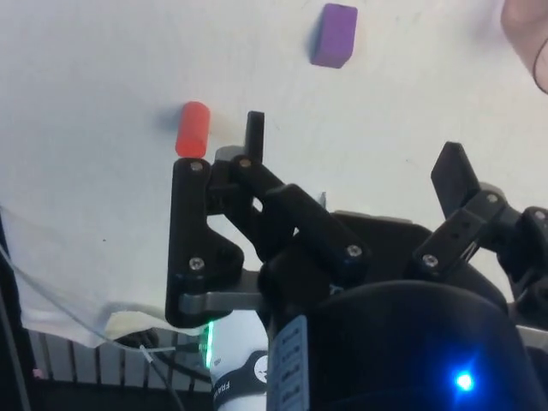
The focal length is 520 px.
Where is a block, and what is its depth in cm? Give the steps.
Location: (334, 50)
Edge pixels: (319, 33), (354, 40)
Apparent span = √((354 - 319)² + (40 - 33)²) = 36 px
Actual span ≈ 3.1 cm
Depth = focal length × actual span / apparent span = 520 × 3.1 / 36 = 44.8 cm
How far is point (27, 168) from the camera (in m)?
0.573
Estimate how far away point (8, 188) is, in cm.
59.3
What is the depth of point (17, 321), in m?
0.768
